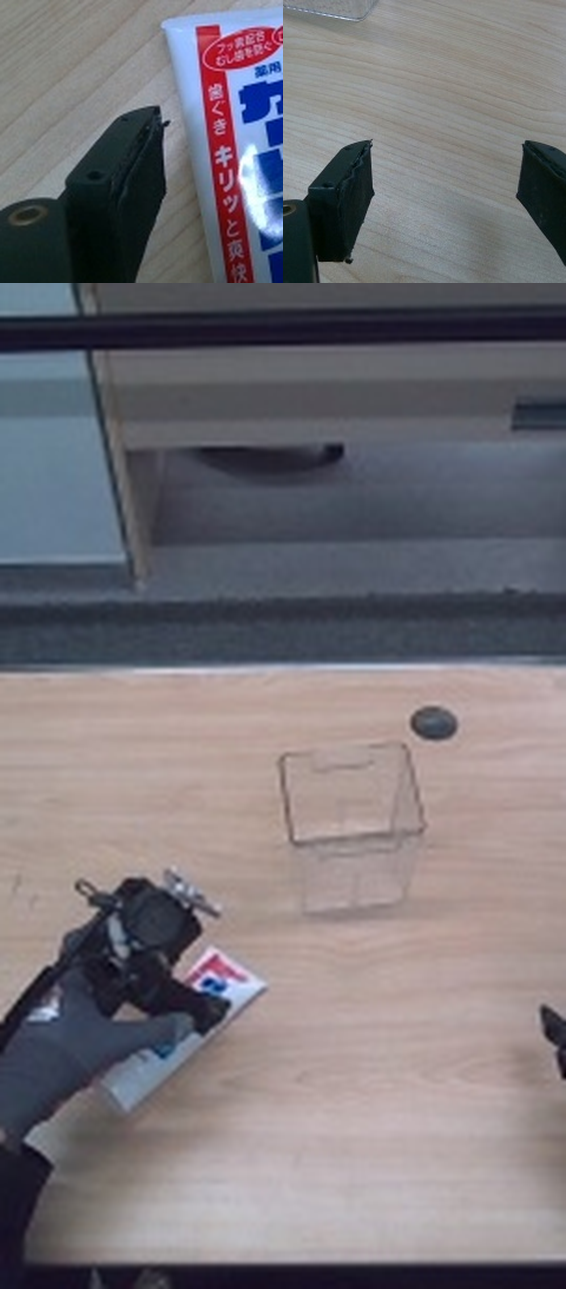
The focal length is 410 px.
How far from the camera would you say the spot at pixel (x=58, y=93) is (cm)? Approximately 14.6 centimeters.
Estimate depth: the spot at pixel (x=67, y=199). Answer in cm. Approximately 7.4 centimeters.
For the spot at pixel (x=86, y=192) and the spot at pixel (x=6, y=194), whose distance to the camera is larger? The spot at pixel (x=6, y=194).
